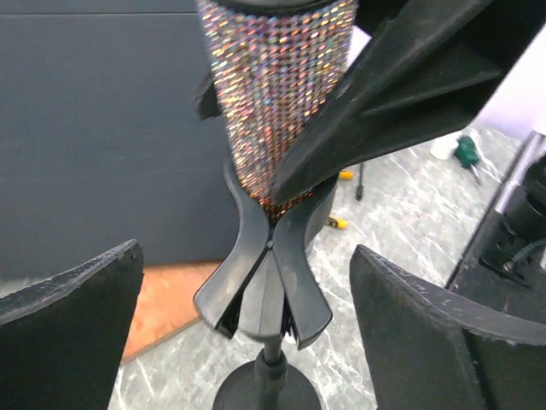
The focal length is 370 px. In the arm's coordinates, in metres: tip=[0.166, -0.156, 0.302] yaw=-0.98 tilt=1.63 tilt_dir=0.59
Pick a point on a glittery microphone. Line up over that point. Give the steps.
Glittery microphone: pixel (278, 40)
Spot straight below the gripper: (245, 250)
Gap right in the image ≈ 0.006 m
Gap up in the image ≈ -0.003 m
Image right, in the arm's axes = (cos(yaw), sin(yaw)) = (cos(-0.98), sin(-0.98)) = (0.557, -0.830)
Image up, in the arm's axes = (-sin(yaw), cos(yaw)) = (0.830, 0.557)
Move = gap right × image right + gap up × image up = 0.006 × (0.557, -0.830) + (-0.003) × (0.830, 0.557) = (0.001, -0.007) m
Goal = tip + move = (0.166, -0.156) + (0.001, -0.007) = (0.167, -0.163) m
Length of the move = √(0.001² + (-0.007)²) = 0.007 m
Lined up to begin with (within 0.02 m)? 0.007 < 0.02, so yes
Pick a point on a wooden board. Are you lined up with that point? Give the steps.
Wooden board: pixel (165, 315)
Spot straight below the gripper: (245, 250)
Gap right in the image ≈ -0.090 m
Gap up in the image ≈ 0.103 m (measured parallel to the ground, though from here the point appears below the landing spot)
Image right, in the arm's axes = (cos(yaw), sin(yaw)) = (cos(-0.98), sin(-0.98)) = (0.557, -0.830)
Image up, in the arm's axes = (-sin(yaw), cos(yaw)) = (0.830, 0.557)
Move = gap right × image right + gap up × image up = -0.090 × (0.557, -0.830) + 0.103 × (0.830, 0.557) = (0.035, 0.132) m
Goal = tip + move = (0.166, -0.156) + (0.035, 0.132) = (0.201, -0.024) m
Length of the move = √(0.035² + 0.132²) = 0.137 m
Lined up (within 0.02 m)? 0.137 ≥ 0.02, so no
